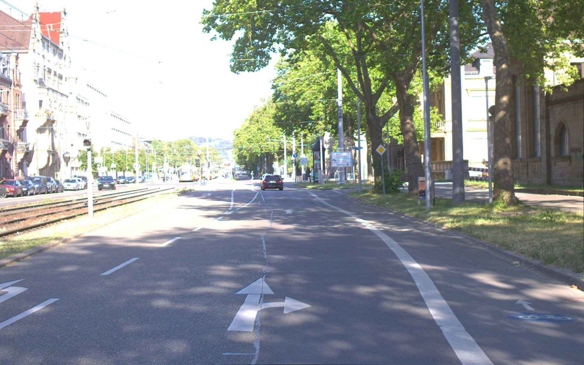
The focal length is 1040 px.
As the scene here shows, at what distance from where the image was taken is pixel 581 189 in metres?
49.1

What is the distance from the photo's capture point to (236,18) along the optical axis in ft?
157

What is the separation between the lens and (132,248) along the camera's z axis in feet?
73.2

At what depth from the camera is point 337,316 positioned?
1198cm

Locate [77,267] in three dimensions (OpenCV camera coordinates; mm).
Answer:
(-3642, 1507, 17875)

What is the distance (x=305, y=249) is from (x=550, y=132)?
40.1 metres

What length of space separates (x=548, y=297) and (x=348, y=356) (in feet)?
18.7

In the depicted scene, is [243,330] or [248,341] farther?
[243,330]

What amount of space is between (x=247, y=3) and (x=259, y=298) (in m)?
32.6

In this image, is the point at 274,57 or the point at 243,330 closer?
the point at 243,330

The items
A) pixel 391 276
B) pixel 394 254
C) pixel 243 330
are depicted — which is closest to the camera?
pixel 243 330

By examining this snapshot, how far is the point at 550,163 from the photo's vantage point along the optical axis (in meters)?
59.1

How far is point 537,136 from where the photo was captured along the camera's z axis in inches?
2449

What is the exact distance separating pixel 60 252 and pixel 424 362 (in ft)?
44.7

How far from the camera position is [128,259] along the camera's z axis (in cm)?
1949

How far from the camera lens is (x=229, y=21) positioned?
49.7 m

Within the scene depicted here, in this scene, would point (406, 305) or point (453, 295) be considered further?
point (453, 295)

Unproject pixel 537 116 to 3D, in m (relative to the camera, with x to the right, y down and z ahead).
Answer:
(14.80, -3.72, 62.21)

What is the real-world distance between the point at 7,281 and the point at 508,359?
8.86 meters

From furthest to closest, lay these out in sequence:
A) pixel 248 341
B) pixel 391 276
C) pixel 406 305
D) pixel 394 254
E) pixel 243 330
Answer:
pixel 394 254
pixel 391 276
pixel 406 305
pixel 243 330
pixel 248 341

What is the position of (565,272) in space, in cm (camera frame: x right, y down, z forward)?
(423, 143, 1596)

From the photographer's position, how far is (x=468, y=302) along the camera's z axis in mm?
13332

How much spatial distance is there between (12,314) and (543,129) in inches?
2117
